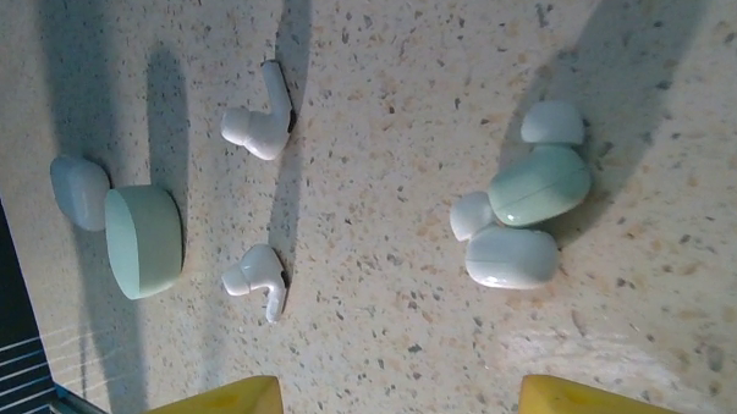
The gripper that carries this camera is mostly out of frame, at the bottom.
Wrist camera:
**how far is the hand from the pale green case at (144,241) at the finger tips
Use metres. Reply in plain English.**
From the fingertips, the distance to the pale green case at (144,241) comes to 0.179 metres.

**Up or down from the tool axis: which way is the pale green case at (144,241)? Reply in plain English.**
In the gripper frame, pointing straight at the pale green case at (144,241) requires the gripper to move down.

